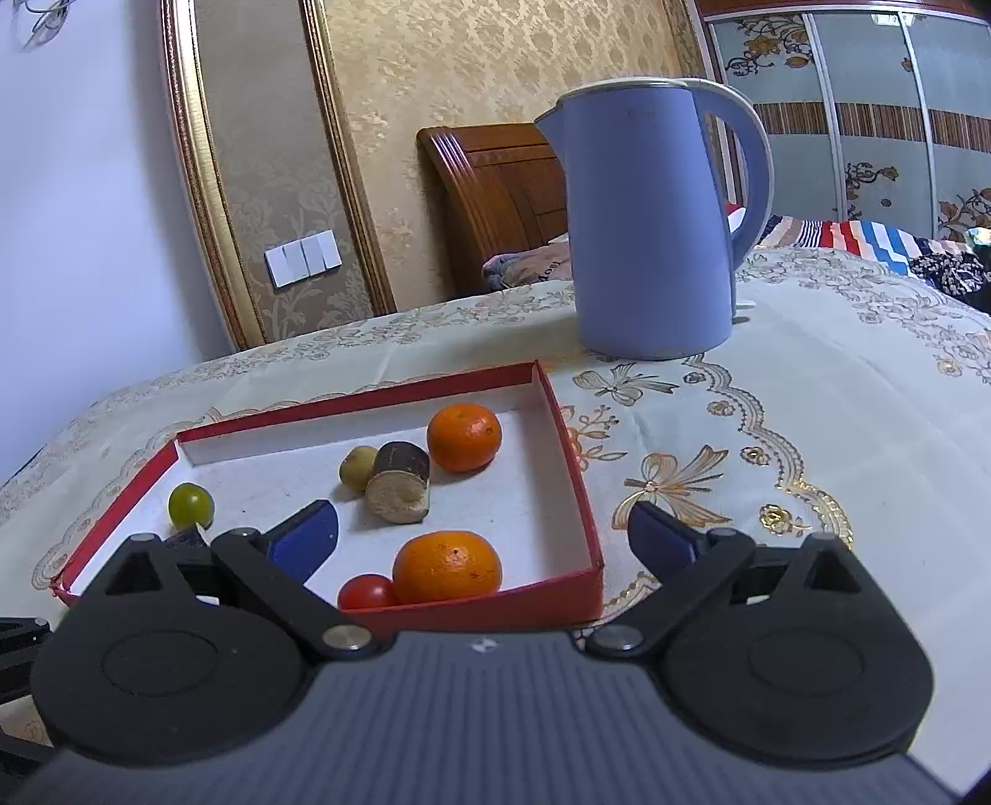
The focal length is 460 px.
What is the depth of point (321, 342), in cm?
62.5
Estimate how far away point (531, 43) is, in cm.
135.2
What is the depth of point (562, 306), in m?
0.54
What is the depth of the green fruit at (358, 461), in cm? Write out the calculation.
True span ≈ 2.7 cm
Edges: (350, 488), (364, 445)
Apparent span = √((364 - 350)² + (488 - 445)²) = 45 px
Distance from the camera = focal length × true span / apparent span = 460 × 2.7 / 45 = 27.6 cm
